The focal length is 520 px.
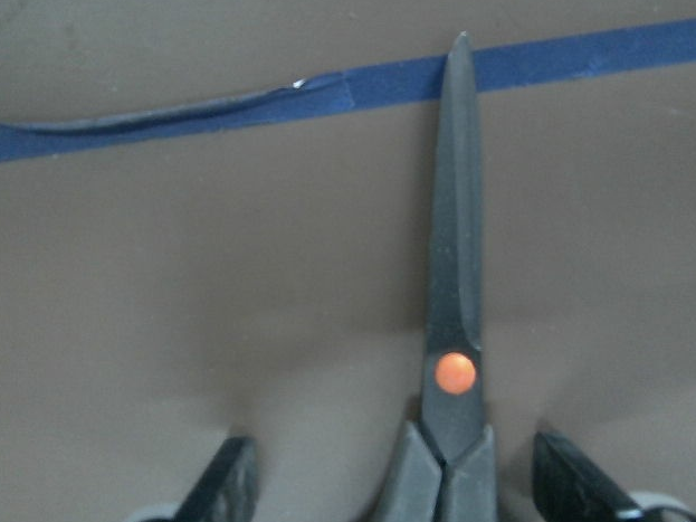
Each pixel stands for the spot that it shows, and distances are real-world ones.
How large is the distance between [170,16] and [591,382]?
0.464ft

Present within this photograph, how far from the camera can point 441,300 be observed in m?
0.131

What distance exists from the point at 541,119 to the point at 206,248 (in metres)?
0.090

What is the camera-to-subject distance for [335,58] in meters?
0.126

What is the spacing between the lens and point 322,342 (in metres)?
0.136

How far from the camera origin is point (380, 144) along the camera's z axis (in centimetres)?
12.9

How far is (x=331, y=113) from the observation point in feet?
0.418

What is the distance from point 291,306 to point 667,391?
103 millimetres

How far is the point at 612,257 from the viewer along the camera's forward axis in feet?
0.435

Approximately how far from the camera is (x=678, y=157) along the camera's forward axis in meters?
0.129

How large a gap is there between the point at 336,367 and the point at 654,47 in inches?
4.41

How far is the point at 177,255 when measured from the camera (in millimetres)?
133

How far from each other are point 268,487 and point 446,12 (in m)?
0.131

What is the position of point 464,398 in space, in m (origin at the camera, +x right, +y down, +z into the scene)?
(0.030, 0.035, 0.133)

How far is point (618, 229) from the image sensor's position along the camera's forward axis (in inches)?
5.18

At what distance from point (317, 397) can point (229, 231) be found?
49mm

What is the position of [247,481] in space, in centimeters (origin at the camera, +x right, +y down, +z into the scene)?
(-2.8, 6.0, 14.2)

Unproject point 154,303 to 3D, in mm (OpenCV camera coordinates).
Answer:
(-50, 11, 135)
